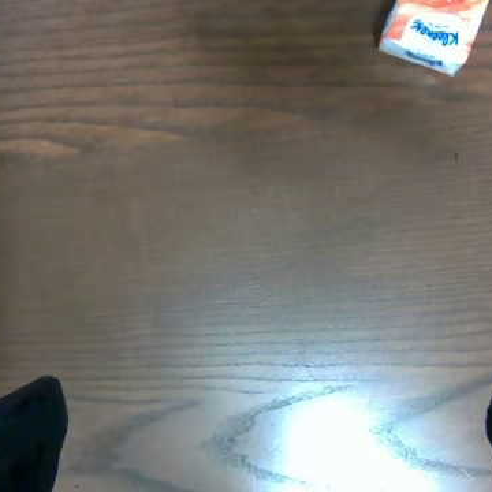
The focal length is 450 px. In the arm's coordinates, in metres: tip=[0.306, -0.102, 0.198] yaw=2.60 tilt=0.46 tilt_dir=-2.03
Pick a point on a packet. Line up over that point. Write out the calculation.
Packet: pixel (429, 32)
Spot straight below the gripper: (284, 297)
Gap right in the picture ≈ 0.086 m
Gap up in the picture ≈ 0.165 m
Picture right, in the arm's axes = (cos(yaw), sin(yaw)) = (cos(2.60), sin(2.60)) = (-0.857, 0.516)
Picture up, in the arm's axes = (-sin(yaw), cos(yaw)) = (-0.516, -0.857)
Move = gap right * picture right + gap up * picture up = 0.086 * (-0.857, 0.516) + 0.165 * (-0.516, -0.857) = (-0.159, -0.097) m
Goal = tip + move = (0.306, -0.102) + (-0.159, -0.097) = (0.147, -0.199) m
Distance to move = sqrt((-0.159)^2 + (-0.097)^2) = 0.186 m
Lined up before moving (within 0.02 m)? 0.186 >= 0.02, so no
